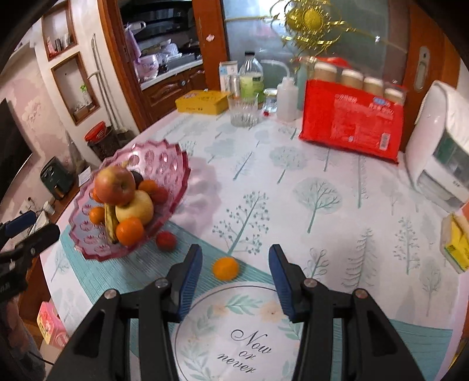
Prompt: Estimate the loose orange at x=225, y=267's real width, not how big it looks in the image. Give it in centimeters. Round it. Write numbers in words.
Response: Four centimetres

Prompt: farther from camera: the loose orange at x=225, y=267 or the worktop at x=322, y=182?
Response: The worktop

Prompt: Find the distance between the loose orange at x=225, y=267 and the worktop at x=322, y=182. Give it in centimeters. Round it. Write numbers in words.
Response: Twenty-five centimetres

